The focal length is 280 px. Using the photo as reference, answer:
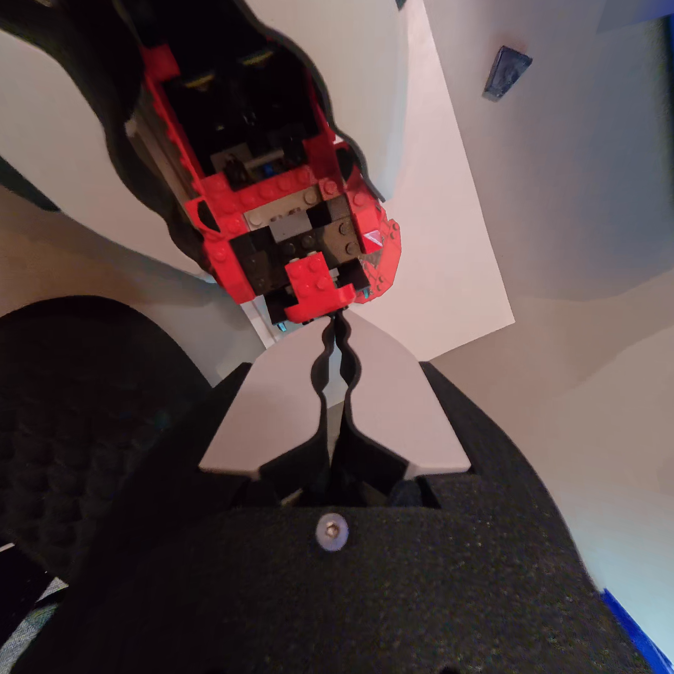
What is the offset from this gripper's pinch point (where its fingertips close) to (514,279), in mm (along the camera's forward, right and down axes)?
(10, 98, -21)

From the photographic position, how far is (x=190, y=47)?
100 mm

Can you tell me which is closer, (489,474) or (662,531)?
(489,474)

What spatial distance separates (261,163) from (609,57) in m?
0.164

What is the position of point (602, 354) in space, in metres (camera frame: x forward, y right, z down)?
(0.173, 0.163, 0.010)

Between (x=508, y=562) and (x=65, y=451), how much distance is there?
0.596ft

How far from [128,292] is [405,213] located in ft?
0.457

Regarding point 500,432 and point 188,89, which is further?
point 188,89

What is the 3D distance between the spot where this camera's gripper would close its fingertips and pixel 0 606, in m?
0.258

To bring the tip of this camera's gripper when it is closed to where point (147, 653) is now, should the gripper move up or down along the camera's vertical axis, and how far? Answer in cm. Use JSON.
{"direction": "down", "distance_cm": 5.2}

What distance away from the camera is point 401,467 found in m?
0.064

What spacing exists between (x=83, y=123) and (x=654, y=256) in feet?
0.829

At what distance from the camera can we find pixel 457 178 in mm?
136

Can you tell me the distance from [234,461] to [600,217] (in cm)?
20.4

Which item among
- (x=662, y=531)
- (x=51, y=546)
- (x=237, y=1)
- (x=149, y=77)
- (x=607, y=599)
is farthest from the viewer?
(x=662, y=531)

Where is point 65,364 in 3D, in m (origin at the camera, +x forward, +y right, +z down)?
(0.125, -0.120, 0.012)

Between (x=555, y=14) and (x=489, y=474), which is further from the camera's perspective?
(x=555, y=14)

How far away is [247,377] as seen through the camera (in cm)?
8.9

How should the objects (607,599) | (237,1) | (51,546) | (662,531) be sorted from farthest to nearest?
(662,531) > (607,599) > (51,546) > (237,1)

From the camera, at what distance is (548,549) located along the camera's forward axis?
51 millimetres

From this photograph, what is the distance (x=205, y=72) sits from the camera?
0.103 m

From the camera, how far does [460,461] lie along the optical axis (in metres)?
0.065

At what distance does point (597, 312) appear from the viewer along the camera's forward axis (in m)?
0.165

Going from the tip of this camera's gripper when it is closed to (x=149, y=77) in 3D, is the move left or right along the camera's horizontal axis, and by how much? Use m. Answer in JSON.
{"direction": "left", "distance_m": 0.060}

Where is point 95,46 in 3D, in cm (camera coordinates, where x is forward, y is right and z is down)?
(6.7, -5.7, -6.9)

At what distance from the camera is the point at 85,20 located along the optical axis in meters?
0.066

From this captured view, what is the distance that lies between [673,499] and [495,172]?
285mm
